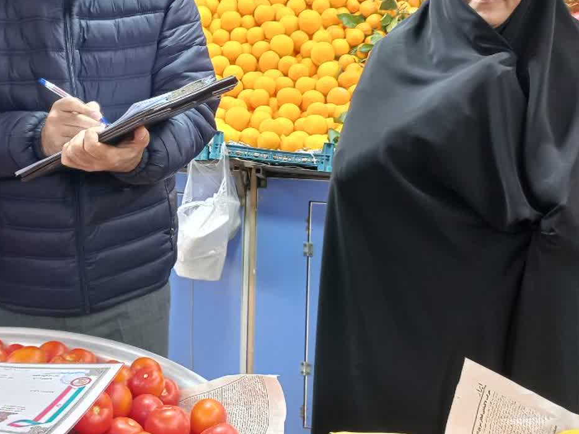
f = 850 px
<question>Using depth, how far is the gray trousers at [99, 325] from the spot at pixel [507, 230], in m?</question>
<answer>About 0.75m apart.</answer>
<question>For this image, is the camera closer to the black clipboard at [142, 118] or not, when compared with the white plastic bag at [207, 219]?</question>
<answer>Yep</answer>
<question>Find the distance between the black clipboard at [142, 118] and the white plastic bag at [207, 219]. I need it in m.</question>
<answer>About 1.15m, straight-line.</answer>
<question>Tell me the distance from the viewpoint to the spot at pixel [493, 56]. I need it in m.</question>
<answer>I'd say 1.51m.</answer>
<question>What's the distance from my viewpoint to the gray trousers at [99, 325], in m?</question>
<answer>I'd estimate 1.52m.</answer>
<question>Could you tell me how far apart the spot at pixel [471, 44] and the spot at pixel [38, 17] really are, in m?</question>
<answer>Estimated: 0.79m.</answer>
<question>Give the depth of the spot at pixel [507, 230] relative to the camera. I need it in m.</question>
<answer>Close to 1.50m.</answer>
